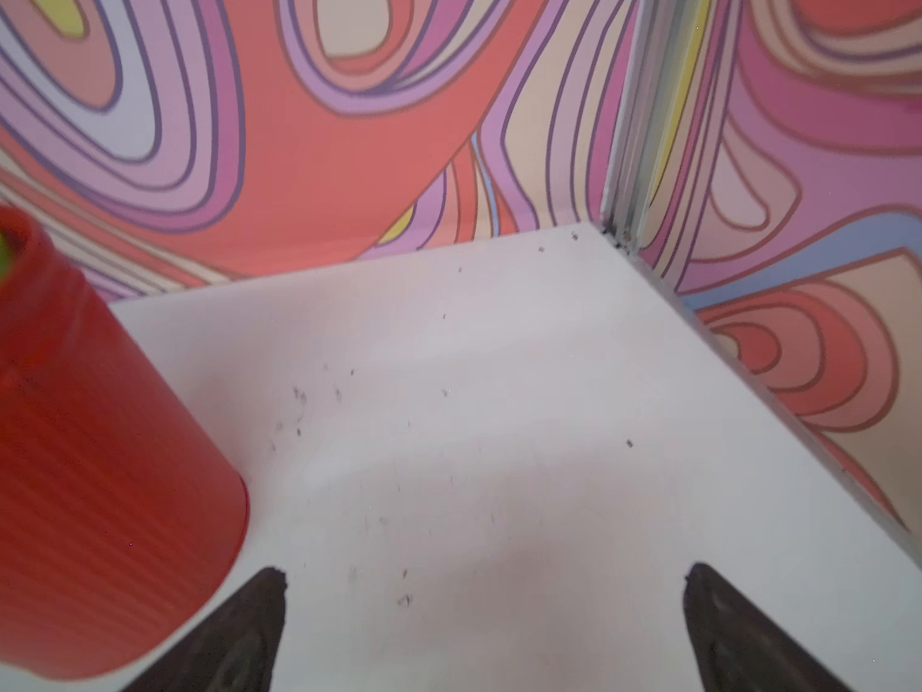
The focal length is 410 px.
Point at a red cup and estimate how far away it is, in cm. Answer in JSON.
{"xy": [84, 508], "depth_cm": 13.8}
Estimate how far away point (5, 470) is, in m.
0.12
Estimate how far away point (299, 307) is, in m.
0.36
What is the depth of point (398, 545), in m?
0.22
